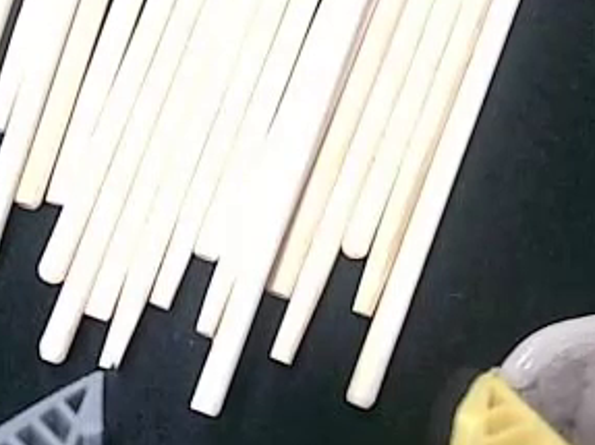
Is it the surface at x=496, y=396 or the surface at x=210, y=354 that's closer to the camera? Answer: The surface at x=496, y=396
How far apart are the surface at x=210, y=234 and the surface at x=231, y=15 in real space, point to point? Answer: About 4.6 centimetres
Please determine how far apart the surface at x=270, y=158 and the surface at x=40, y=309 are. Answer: About 5.5 centimetres
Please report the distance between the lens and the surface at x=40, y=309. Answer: About 18.0 centimetres
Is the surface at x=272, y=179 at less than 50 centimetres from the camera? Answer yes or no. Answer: Yes
